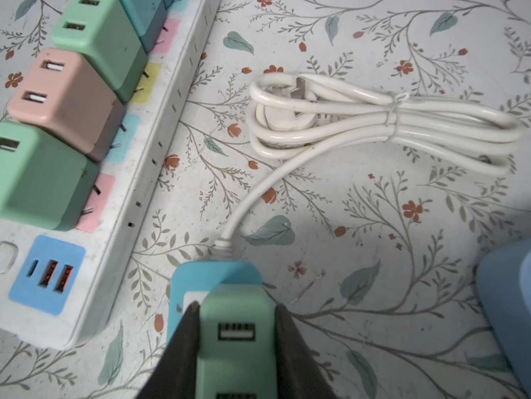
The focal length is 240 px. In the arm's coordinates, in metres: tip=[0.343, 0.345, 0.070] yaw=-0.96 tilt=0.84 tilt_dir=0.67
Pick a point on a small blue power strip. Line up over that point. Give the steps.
Small blue power strip: at (204, 273)
Spot straight below the gripper: (235, 317)
Offset right in the image: about -0.019 m
Offset up in the image: about 0.015 m
Image right, in the arm's axes = (cos(yaw), sin(yaw)) = (cos(-0.96), sin(-0.96)) = (0.574, -0.819)
Image up, in the arm's axes = (-sin(yaw), cos(yaw)) = (0.819, 0.574)
Move = offset right * image right + offset up * image up = -0.019 * (0.574, -0.819) + 0.015 * (0.819, 0.574) = (0.001, 0.024) m
Goal = tip + move = (0.343, 0.345) + (0.001, 0.024) = (0.344, 0.369) m
Length of the move = sqrt(0.001^2 + 0.024^2) = 0.024 m
Lined up before moving (within 0.02 m)? 0.024 >= 0.02, so no
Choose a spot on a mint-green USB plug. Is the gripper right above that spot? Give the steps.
Mint-green USB plug: at (236, 338)
Spot straight below the gripper: (235, 317)
Offset right in the image: about 0.001 m
Offset up in the image: about -0.004 m
Image right, in the arm's axes = (cos(yaw), sin(yaw)) = (cos(-0.96), sin(-0.96)) = (0.574, -0.819)
Image up, in the arm's axes = (-sin(yaw), cos(yaw)) = (0.819, 0.574)
Move = offset right * image right + offset up * image up = 0.001 * (0.574, -0.819) + (-0.004) * (0.819, 0.574) = (-0.003, -0.003) m
Goal = tip + move = (0.343, 0.345) + (-0.003, -0.003) = (0.340, 0.342) m
Length of the move = sqrt((-0.003)^2 + (-0.003)^2) = 0.004 m
Lined up (within 0.02 m)? 0.004 < 0.02, so yes
